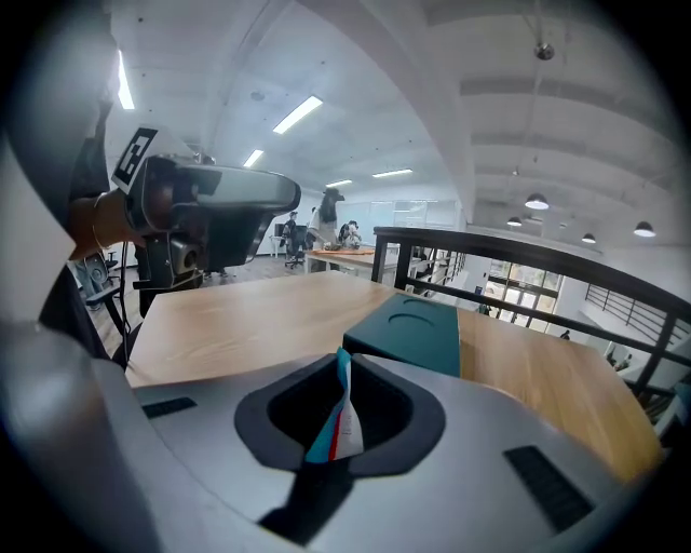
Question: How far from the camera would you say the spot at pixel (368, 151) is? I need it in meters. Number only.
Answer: 4.50

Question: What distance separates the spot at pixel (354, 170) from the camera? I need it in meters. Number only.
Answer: 5.81

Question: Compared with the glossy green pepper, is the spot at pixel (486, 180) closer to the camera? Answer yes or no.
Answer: not found

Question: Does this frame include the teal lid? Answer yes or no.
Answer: yes

